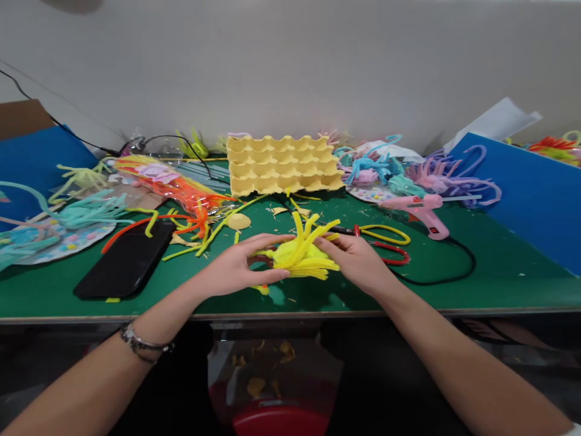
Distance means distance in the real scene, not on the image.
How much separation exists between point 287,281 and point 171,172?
1.226 feet

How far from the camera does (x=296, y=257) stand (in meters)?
0.193

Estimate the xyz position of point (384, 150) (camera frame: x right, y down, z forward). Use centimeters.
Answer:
(22.3, -21.3, 47.6)

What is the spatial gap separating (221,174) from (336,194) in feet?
1.025

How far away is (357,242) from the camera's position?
230 mm

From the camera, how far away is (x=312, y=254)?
8.03 inches

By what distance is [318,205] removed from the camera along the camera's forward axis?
17.10 inches

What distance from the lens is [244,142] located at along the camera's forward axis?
463mm

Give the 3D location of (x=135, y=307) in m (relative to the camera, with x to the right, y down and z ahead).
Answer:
(-0.198, 0.152, 0.229)

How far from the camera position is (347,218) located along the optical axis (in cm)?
40.3

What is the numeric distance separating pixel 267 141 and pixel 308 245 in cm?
41.0

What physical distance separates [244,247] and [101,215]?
1.041 feet

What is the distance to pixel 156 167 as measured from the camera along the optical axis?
40.3cm

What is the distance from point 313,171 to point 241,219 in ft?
0.779

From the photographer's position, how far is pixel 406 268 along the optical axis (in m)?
0.312

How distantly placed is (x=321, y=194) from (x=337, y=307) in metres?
0.315

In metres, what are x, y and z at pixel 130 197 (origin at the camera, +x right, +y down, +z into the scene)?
(-0.337, -0.058, 0.376)

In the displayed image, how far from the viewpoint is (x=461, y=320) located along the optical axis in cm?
71.6
